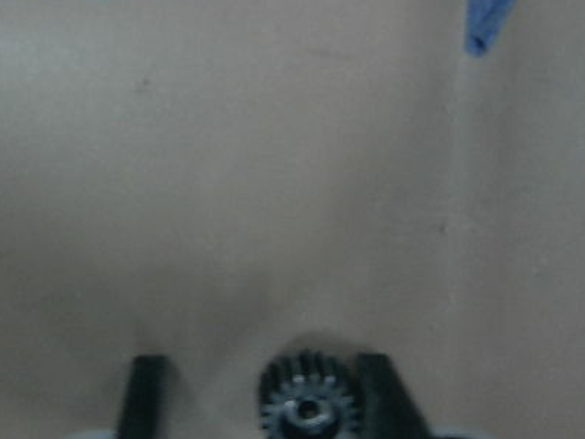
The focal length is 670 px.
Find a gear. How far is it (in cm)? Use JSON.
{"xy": [308, 403], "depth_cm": 14.5}
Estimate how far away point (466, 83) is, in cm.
13.6
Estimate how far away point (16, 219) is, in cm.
14.3
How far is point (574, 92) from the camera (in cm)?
13.7
